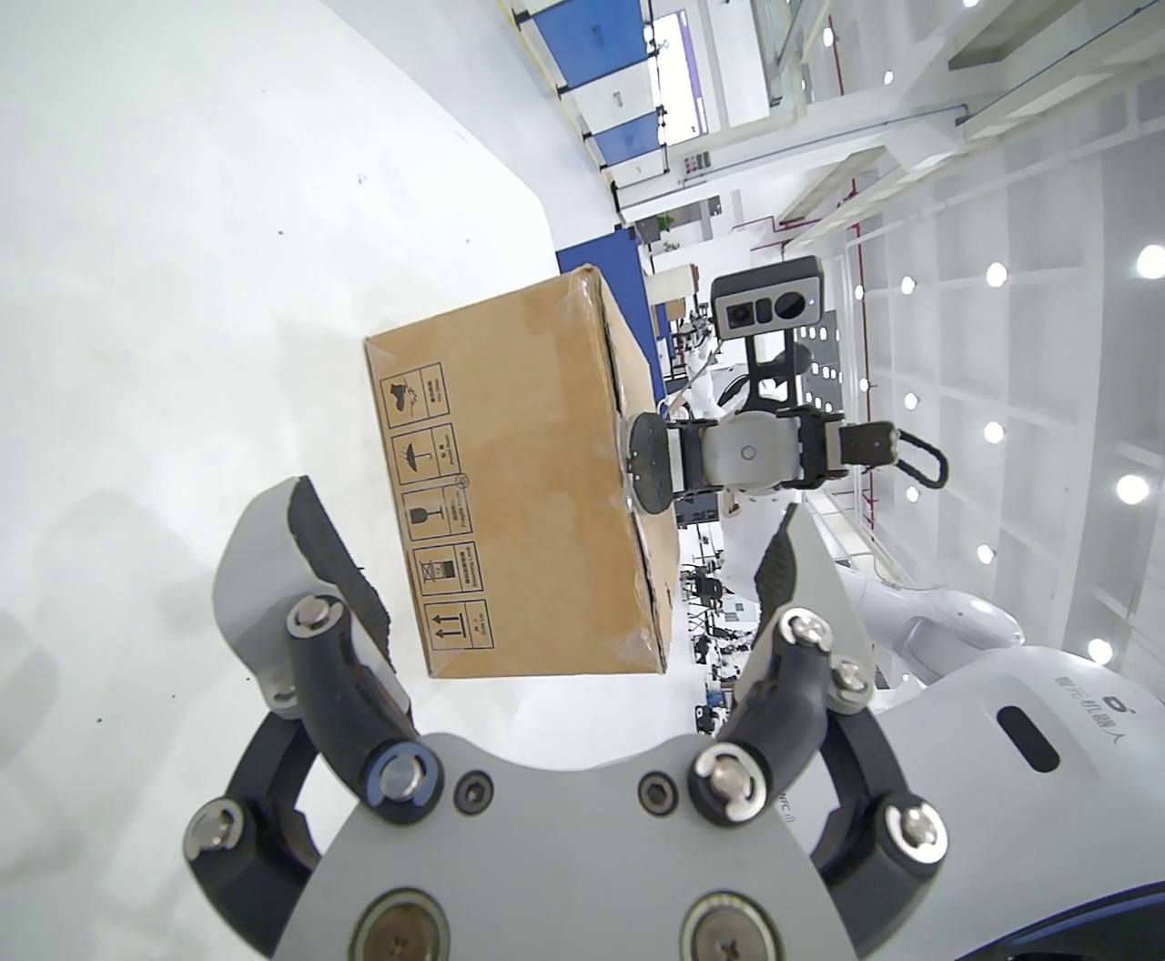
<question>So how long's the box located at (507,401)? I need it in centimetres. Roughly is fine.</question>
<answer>23cm or so.</answer>
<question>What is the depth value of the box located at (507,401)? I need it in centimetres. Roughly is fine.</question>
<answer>About 26cm from the camera.</answer>
